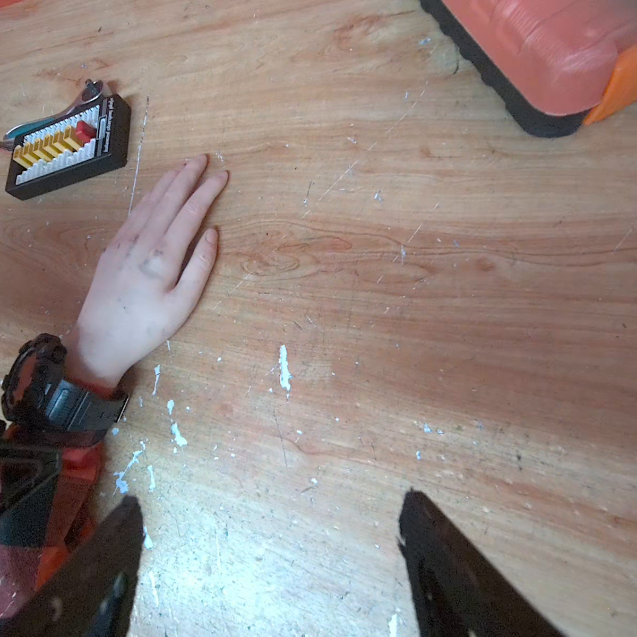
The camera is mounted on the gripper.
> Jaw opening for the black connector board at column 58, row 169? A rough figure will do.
about 3 in
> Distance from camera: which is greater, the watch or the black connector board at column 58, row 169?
the black connector board
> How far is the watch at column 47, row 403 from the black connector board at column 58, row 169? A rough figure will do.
about 9 in
